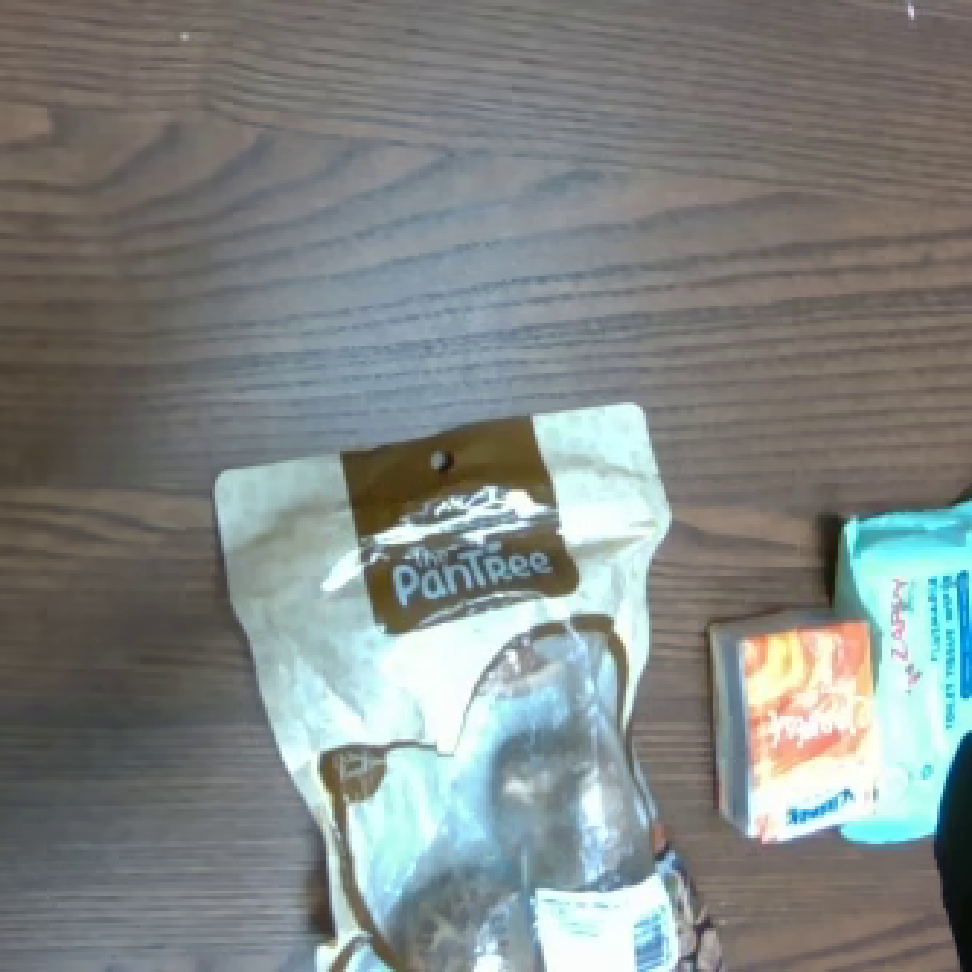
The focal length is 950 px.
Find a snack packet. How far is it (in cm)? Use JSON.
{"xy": [440, 554], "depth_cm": 31.0}
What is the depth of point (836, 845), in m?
0.370
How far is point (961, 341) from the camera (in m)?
0.370
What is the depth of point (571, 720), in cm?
32.6
